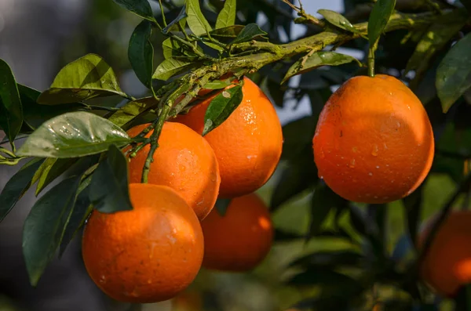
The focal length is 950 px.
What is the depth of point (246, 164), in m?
0.629
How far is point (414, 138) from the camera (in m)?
0.618
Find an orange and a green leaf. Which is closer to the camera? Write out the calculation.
Orange: at (374, 140), depth: about 61.2 cm
Green leaf: at (73, 136), depth: about 53.5 cm
Depths: 53.5 < 61.2
Closer to the camera: green leaf
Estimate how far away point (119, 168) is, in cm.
51.7
